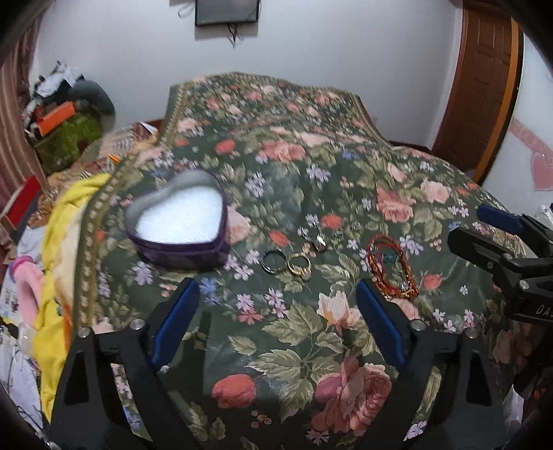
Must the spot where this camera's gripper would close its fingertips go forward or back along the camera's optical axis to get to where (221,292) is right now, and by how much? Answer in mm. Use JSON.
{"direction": "forward", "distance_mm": 21}

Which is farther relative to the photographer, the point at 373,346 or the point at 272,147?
the point at 272,147

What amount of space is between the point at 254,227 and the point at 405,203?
18.7 cm

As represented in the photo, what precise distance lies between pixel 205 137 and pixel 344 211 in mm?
234

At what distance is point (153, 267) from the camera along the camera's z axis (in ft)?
0.520

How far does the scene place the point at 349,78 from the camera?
4.243 feet

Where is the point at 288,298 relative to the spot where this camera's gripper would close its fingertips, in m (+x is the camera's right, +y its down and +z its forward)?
(0.008, 0.022, 0.025)

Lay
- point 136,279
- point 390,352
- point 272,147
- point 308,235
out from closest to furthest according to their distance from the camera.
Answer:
point 390,352
point 136,279
point 308,235
point 272,147

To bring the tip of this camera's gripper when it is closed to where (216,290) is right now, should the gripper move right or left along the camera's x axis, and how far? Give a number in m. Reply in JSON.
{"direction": "left", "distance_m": 0.046}

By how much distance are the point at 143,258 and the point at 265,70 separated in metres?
1.487

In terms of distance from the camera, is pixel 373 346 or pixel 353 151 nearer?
pixel 373 346

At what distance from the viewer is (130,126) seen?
74.7 cm

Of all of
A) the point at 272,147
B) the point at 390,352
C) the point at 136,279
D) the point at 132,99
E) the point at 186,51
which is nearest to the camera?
the point at 390,352

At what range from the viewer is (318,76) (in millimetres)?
1267

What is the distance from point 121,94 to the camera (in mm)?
1011

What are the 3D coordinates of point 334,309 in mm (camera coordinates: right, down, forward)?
(43, 65, 148)

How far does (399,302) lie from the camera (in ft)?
0.504

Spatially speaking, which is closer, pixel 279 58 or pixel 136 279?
pixel 136 279

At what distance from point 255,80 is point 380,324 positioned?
0.862 meters

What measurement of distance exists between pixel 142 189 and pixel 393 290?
289 mm

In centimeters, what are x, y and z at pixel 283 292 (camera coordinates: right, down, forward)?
(0.4, 5.4, 15.8)

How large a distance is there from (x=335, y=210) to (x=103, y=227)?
0.265 m

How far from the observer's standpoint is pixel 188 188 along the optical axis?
195mm

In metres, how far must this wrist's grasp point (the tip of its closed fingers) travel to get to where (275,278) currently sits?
0.038

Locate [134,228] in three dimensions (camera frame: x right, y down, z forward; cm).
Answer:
(-12.8, 0.5, 15.9)

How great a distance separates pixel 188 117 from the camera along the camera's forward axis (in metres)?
0.480

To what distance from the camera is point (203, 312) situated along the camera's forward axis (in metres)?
0.135
